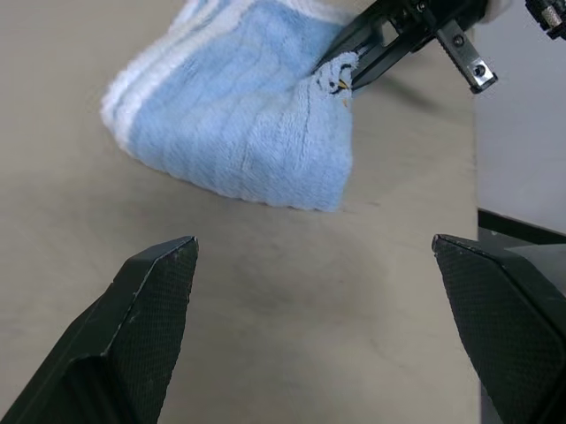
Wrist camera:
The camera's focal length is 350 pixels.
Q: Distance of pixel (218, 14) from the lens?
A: 20.2 centimeters.
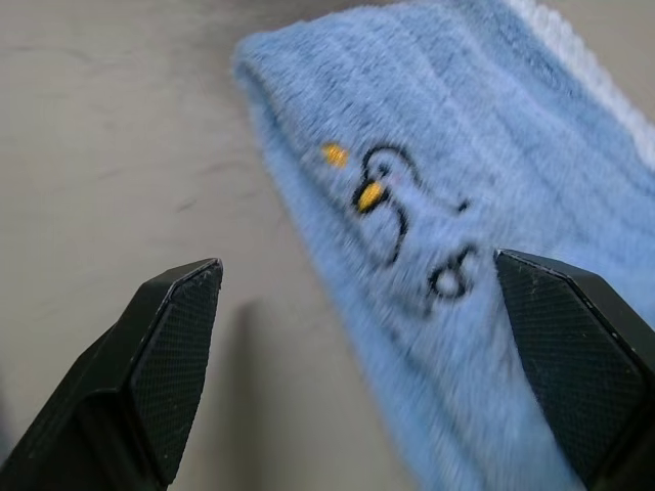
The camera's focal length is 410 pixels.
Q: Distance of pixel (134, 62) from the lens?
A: 14.7 centimeters.
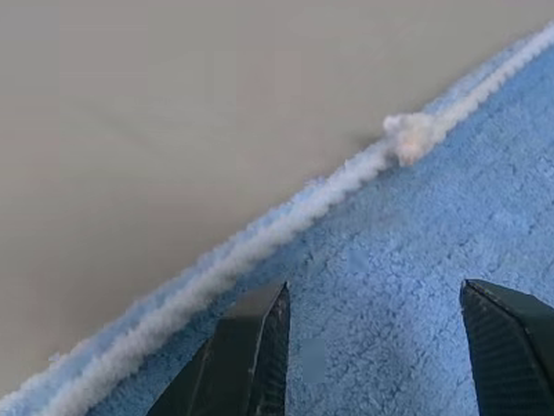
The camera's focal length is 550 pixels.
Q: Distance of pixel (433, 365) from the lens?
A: 12.2 centimeters.
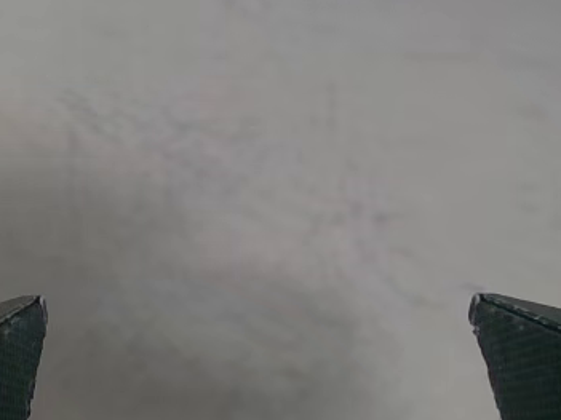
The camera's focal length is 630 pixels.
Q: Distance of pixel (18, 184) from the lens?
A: 15.5 centimeters.
